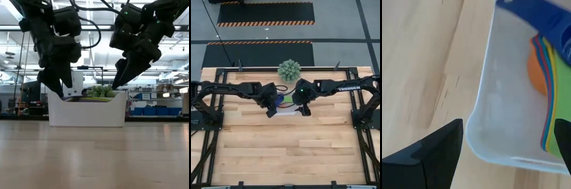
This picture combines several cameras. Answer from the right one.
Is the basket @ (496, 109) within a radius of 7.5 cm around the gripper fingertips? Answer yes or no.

No

